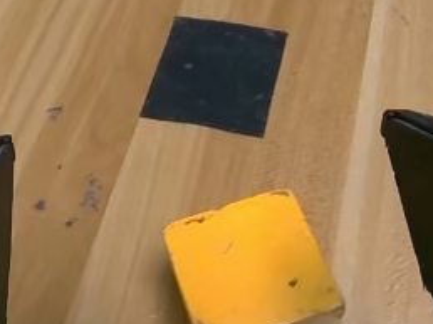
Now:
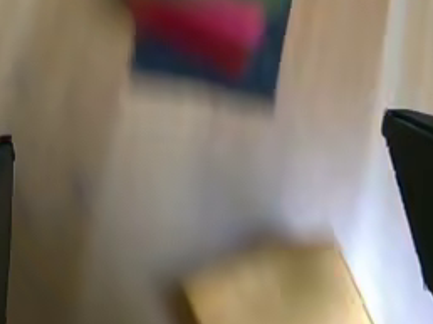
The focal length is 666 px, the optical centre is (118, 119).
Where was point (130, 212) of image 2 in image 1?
[133, 222]
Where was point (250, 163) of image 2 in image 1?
[243, 186]
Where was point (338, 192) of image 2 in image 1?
[323, 211]
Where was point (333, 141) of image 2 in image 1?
[318, 170]
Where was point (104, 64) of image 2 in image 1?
[122, 106]
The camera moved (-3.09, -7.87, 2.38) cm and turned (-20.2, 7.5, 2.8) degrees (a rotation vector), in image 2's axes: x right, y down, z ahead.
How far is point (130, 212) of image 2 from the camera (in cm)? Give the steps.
Match in image 1: (133, 222)
Lens distortion: small
With the camera's turn undone = (133, 222) rotated by (20.2, -7.5, -2.8) degrees = (44, -14)
Parallax in y = -14 - 212 = -226 px
Pixels from centre = -14 - 119 = -133 px
Depth = (focal length * move down - pixels from centre * move ahead) / parallax = (666 * (-7.87) - (-133) * 2.38) / (-226) = (-5241.42 - (-316.54)) / (-226) = -4924.88 / (-226) = 21.8 cm
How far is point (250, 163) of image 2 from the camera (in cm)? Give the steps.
Match in image 1: (243, 186)
Lens distortion: small
With the camera's turn undone = (243, 186) rotated by (20.2, -7.5, -2.8) degrees = (153, -56)
Parallax in y = -56 - 163 = -219 px
Pixels from centre = -56 - 119 = -175 px
Depth = (focal length * move down - pixels from centre * move ahead) / parallax = (666 * (-7.87) - (-175) * 2.38) / (-219) = (-5241.42 - (-416.5)) / (-219) = -4824.92 / (-219) = 22.0 cm
